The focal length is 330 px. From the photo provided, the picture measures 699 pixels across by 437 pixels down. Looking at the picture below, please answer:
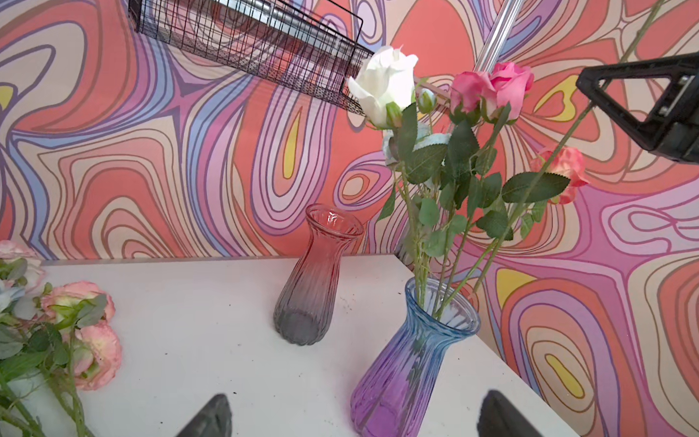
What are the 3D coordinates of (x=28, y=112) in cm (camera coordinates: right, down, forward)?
(-45.8, -14.1, 47.8)

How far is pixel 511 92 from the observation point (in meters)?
0.343

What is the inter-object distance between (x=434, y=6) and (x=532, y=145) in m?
0.376

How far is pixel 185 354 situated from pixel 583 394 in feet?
2.524

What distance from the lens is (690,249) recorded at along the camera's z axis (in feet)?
1.843

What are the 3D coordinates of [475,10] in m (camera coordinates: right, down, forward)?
(0.309, -0.475, 0.813)

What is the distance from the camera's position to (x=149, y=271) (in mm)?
600

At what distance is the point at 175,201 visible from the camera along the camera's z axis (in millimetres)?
639

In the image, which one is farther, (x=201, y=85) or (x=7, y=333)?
(x=201, y=85)

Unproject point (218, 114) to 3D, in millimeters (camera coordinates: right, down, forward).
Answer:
(-242, -179, 617)

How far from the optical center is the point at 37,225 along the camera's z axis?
0.537 metres

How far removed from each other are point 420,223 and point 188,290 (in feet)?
1.412

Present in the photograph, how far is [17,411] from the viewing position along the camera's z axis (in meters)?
0.350

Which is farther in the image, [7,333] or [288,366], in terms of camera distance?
[288,366]

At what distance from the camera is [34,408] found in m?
0.358

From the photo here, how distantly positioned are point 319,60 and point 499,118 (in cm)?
43.8

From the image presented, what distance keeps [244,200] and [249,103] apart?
189 millimetres

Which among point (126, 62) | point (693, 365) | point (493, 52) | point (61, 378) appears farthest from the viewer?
point (493, 52)

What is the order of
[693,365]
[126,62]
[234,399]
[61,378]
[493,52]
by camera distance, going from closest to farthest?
[61,378] < [234,399] < [126,62] < [693,365] < [493,52]

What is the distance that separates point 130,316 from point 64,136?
0.277m

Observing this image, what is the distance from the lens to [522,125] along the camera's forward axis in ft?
2.641

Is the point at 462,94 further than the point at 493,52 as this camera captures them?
No

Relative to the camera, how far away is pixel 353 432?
46.6 centimetres
